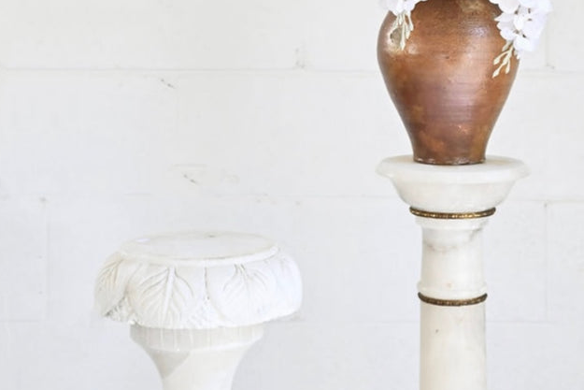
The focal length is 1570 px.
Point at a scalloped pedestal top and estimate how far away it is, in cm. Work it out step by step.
Pixel: (199, 281)
Edges: (98, 283), (300, 279)
Size in pixels = √((300 − 98)² + (283 − 279)²) = 202 px
Real size ≈ 28.7 cm
Depth = focal length × real size / size in pixels = 1570 × 28.7 / 202 = 223.1 cm
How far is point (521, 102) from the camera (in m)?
2.862
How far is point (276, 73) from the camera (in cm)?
285.0
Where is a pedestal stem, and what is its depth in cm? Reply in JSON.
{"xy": [452, 374], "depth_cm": 229.6}
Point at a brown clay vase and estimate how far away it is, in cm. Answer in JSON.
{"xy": [448, 67], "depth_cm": 222.0}
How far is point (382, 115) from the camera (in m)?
2.852
